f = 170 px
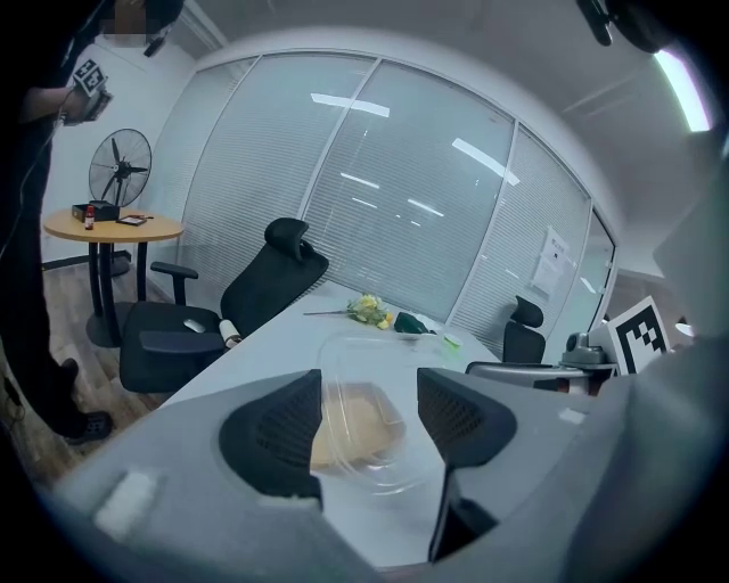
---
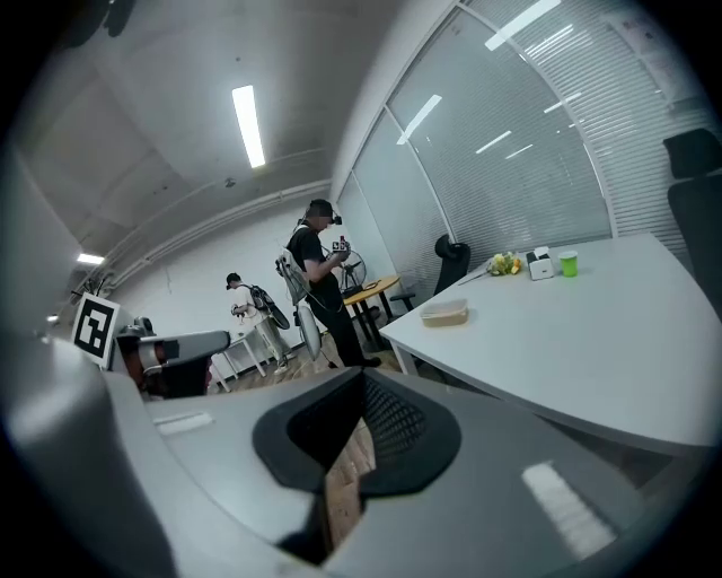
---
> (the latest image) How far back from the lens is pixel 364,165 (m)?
around 1.855 m
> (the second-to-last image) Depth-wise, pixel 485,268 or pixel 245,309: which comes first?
pixel 245,309
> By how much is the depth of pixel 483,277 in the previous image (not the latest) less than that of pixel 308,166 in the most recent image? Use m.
1.883 m
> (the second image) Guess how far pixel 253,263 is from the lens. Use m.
around 2.778 m
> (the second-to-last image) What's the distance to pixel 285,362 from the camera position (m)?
around 0.297 m
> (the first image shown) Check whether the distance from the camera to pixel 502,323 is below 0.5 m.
no
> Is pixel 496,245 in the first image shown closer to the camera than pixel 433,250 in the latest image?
yes
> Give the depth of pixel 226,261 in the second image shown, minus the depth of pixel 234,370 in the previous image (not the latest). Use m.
2.382 m
